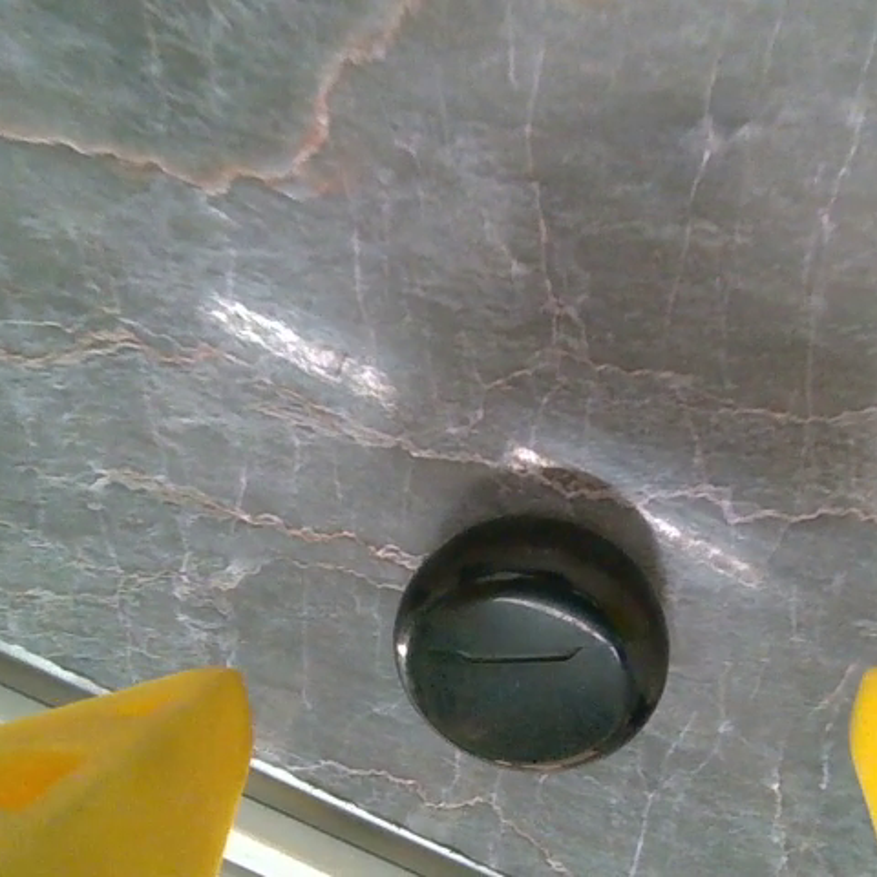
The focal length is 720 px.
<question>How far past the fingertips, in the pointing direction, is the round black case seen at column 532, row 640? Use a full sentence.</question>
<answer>Depth-wise, along the approach, the round black case seen at column 532, row 640 lies in front of the fingers by 2.3 centimeters.</answer>
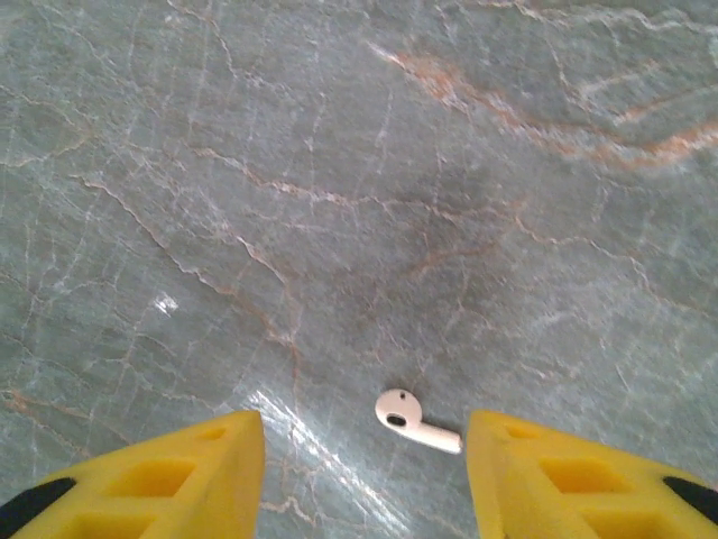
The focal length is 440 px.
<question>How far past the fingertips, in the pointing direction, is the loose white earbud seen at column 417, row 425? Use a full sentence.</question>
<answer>Depth-wise, along the approach, the loose white earbud seen at column 417, row 425 lies in front of the fingers by 4.1 centimeters.</answer>
